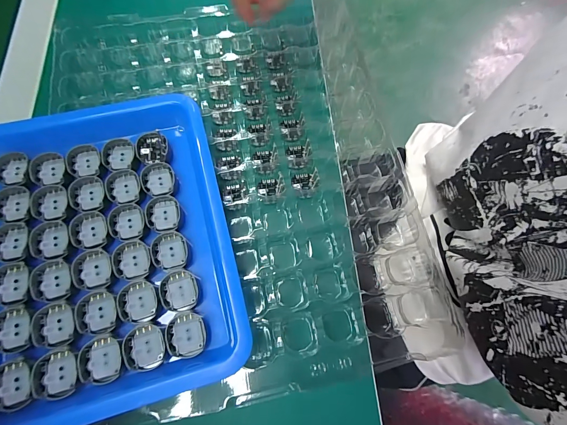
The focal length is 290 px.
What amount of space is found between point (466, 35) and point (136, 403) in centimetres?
170.6

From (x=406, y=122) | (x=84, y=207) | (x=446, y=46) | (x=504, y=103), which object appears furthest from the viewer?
(x=446, y=46)

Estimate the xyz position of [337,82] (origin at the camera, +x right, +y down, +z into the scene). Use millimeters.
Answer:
(57, -136, 304)

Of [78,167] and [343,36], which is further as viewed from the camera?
[343,36]

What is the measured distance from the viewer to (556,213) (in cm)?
24.1

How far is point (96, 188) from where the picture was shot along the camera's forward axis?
0.744 feet

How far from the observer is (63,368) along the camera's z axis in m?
0.184

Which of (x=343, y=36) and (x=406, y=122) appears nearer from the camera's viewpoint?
(x=343, y=36)

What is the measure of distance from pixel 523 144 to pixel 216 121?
0.269 m

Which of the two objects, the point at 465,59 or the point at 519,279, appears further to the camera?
the point at 465,59

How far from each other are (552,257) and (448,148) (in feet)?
0.471

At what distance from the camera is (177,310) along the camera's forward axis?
0.651 feet

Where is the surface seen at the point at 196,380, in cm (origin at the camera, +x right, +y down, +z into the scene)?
(-5.1, 9.9, 17.2)

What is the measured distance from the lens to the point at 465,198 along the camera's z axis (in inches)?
11.90

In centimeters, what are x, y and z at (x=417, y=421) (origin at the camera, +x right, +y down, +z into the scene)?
(27.0, 42.3, 58.7)

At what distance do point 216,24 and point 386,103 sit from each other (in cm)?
99.1

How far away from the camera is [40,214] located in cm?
21.6

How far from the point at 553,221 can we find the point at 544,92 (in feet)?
0.343

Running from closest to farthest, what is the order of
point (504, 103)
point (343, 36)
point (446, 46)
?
1. point (504, 103)
2. point (343, 36)
3. point (446, 46)

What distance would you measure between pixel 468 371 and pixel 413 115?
3.437 feet

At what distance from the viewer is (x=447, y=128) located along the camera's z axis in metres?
0.416

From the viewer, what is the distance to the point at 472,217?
1.007 feet

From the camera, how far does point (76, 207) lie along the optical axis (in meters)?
0.219
